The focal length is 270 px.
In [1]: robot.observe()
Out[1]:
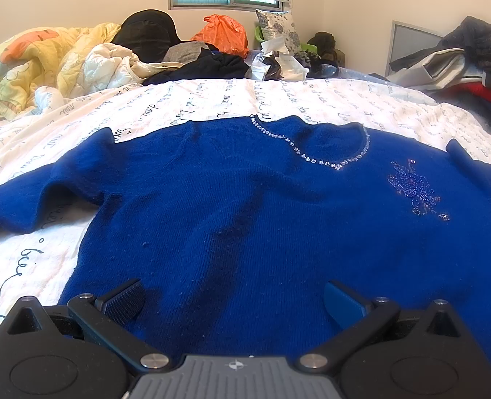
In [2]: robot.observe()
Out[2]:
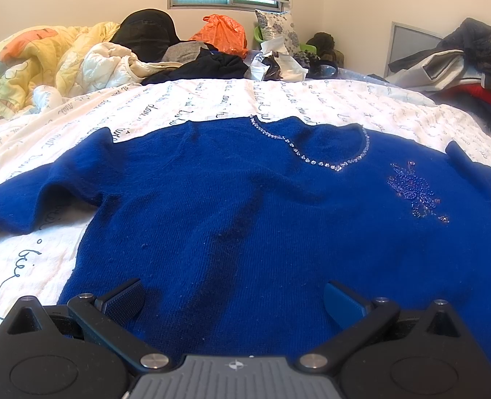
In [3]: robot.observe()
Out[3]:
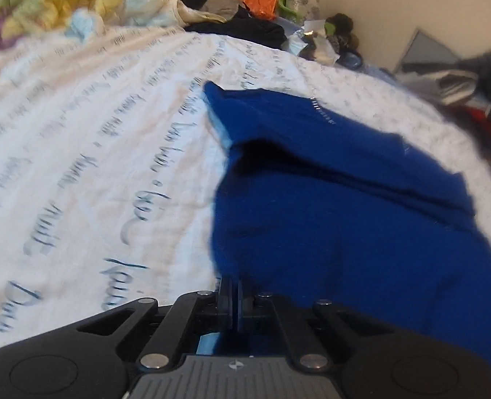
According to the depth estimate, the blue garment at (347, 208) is 240 millimetres from the camera.
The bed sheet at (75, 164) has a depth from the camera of 190 millimetres.
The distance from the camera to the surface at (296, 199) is 227 millimetres.
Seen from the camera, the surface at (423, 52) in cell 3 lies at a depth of 1739 millimetres.
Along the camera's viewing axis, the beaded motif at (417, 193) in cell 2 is 234 millimetres out.
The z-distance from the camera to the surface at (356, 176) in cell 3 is 275 millimetres.
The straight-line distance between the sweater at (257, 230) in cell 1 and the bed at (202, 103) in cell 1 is 339 millimetres.
